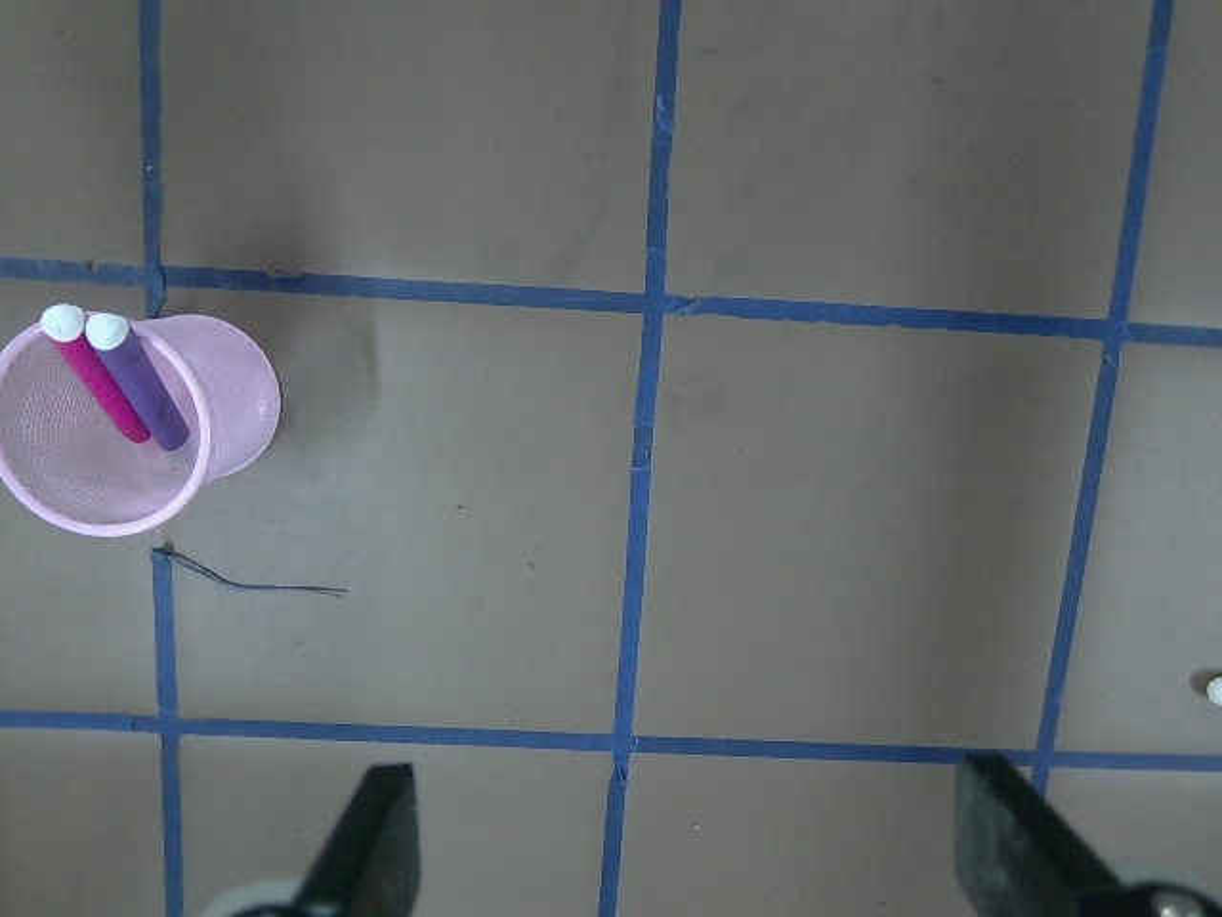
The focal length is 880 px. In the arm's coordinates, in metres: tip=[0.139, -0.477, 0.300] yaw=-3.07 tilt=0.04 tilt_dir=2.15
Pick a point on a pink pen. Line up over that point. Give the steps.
Pink pen: at (62, 323)
Spot straight below the gripper: (627, 492)
Offset right in the picture ≈ -0.210 m
Offset up in the picture ≈ 0.090 m
Picture right, in the arm's axes = (cos(yaw), sin(yaw)) = (cos(-3.07), sin(-3.07)) = (-0.997, -0.072)
Picture up, in the arm's axes = (-sin(yaw), cos(yaw)) = (0.072, -0.997)
Move = offset right × picture right + offset up × picture up = -0.210 × (-0.997, -0.072) + 0.090 × (0.072, -0.997) = (0.216, -0.075) m
Target = tip + move = (0.139, -0.477) + (0.216, -0.075) = (0.355, -0.552) m
Length of the move = √(0.216² + (-0.075)²) = 0.229 m
Lined up already (within 0.02 m)? 0.229 ≥ 0.02, so no
